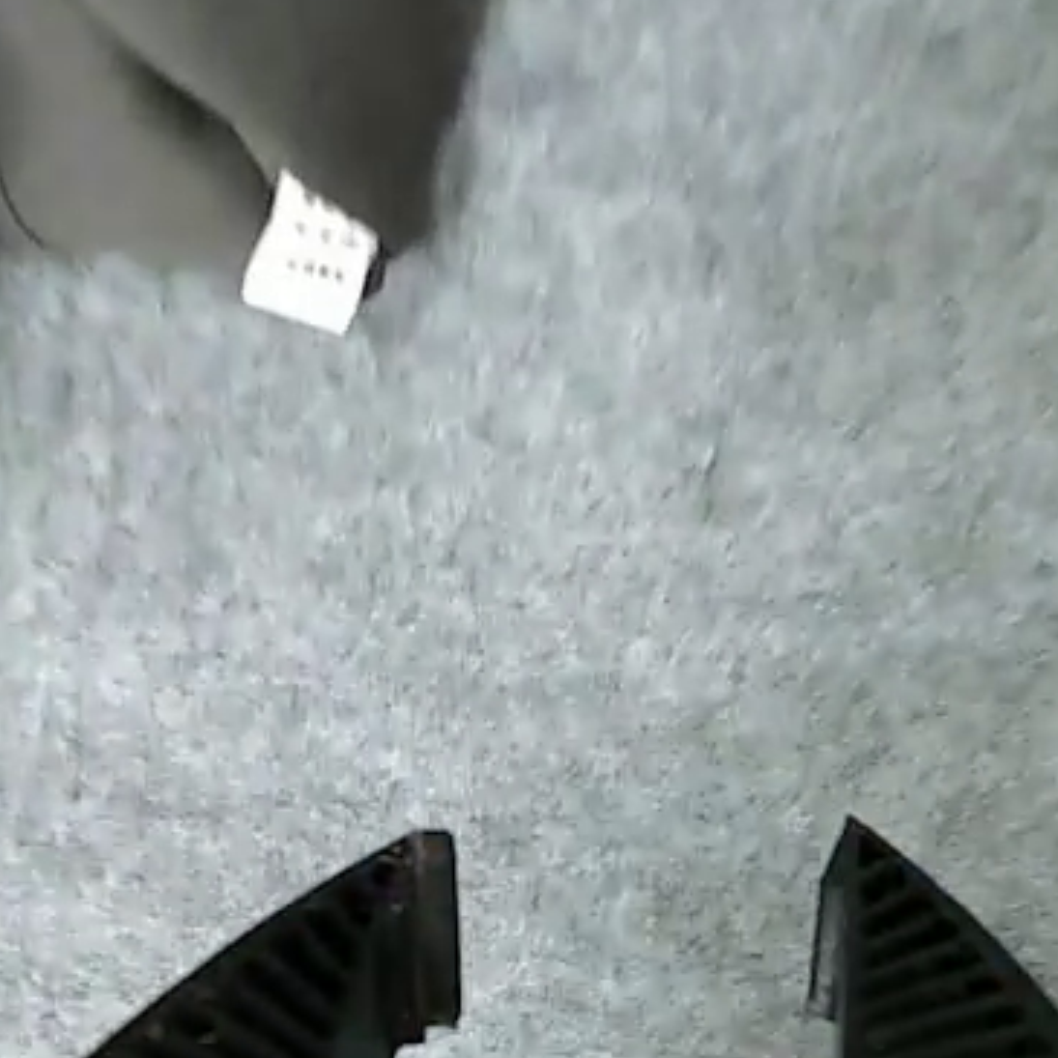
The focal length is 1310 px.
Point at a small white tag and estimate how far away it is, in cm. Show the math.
Pixel: (314, 268)
Endpoints: (260, 235), (372, 275)
Apparent span = sqrt((372 - 260)**2 + (275 - 235)**2) = 119 px
Actual span ~ 1.4 cm
Distance = focal length * actual span / apparent span = 1310 * 1.4 / 119 = 15.4 cm
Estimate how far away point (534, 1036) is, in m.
0.244
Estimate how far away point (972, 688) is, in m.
0.204
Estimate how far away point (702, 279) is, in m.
0.173
